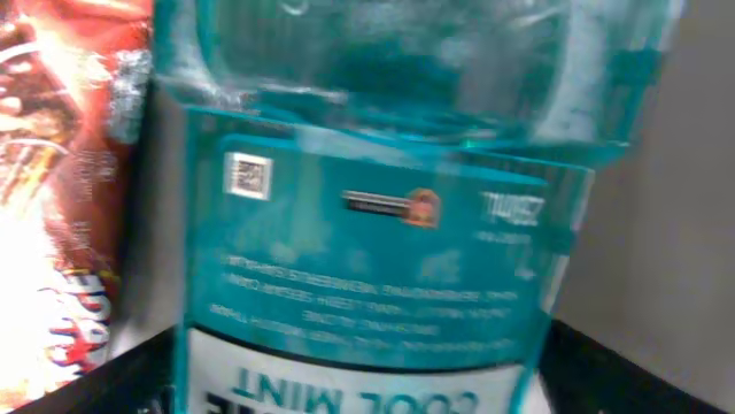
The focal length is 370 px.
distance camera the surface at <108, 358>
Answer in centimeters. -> I'd estimate 9 centimeters.
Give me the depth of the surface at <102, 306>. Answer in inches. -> 3 inches.
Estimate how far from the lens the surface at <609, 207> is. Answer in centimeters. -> Maybe 10 centimeters.
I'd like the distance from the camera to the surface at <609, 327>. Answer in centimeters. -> 10 centimeters.
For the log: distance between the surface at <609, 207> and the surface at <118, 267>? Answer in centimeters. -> It's about 12 centimeters.
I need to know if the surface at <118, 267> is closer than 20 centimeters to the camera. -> Yes.
